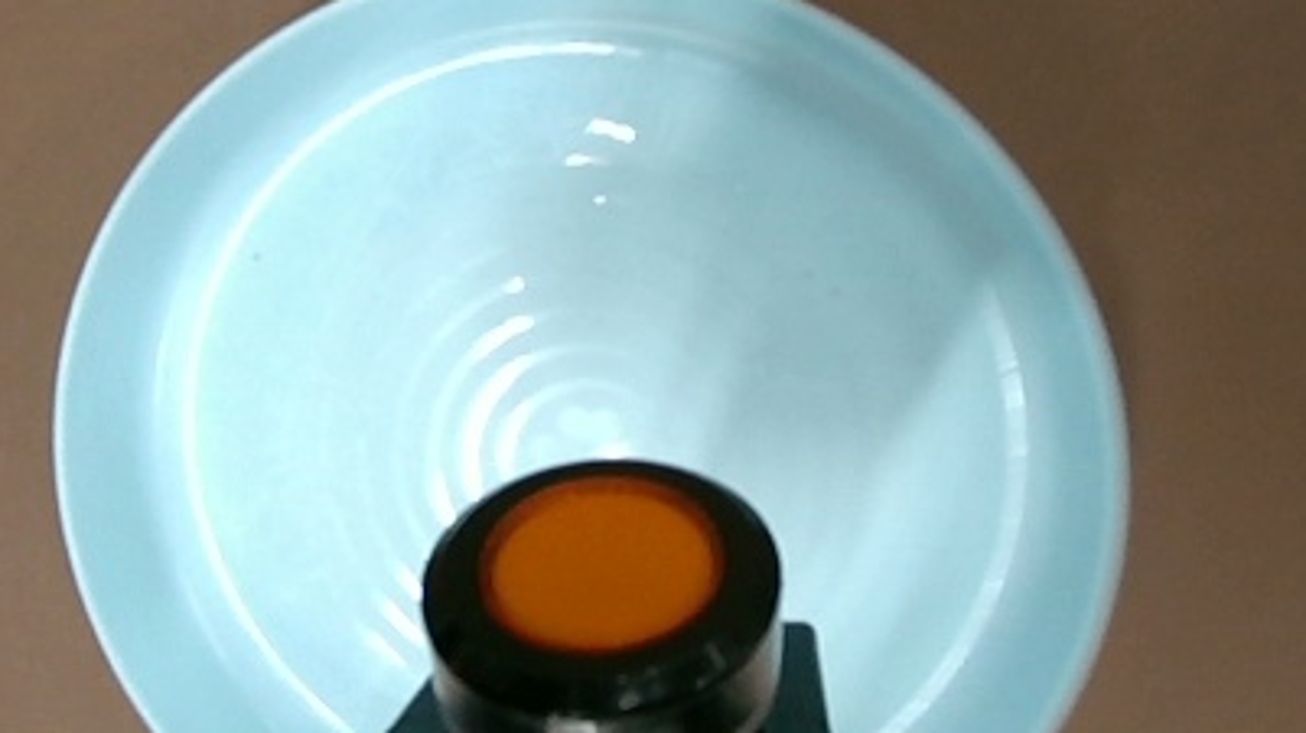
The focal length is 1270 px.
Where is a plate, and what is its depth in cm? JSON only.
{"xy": [519, 213], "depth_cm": 22.0}
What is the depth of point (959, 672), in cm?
23.2
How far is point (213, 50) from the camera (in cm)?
22.5
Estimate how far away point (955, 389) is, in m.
0.222
